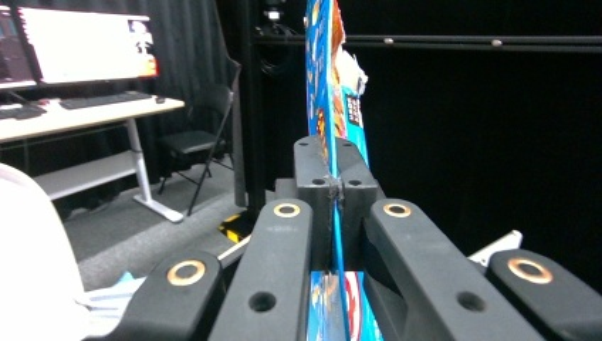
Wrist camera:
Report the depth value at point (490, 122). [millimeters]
926 mm

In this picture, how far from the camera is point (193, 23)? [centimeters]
231.8 cm

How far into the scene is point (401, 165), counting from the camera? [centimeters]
115.5 cm

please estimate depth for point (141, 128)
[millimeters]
2165 mm

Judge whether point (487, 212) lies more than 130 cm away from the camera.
no

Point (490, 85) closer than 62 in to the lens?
yes

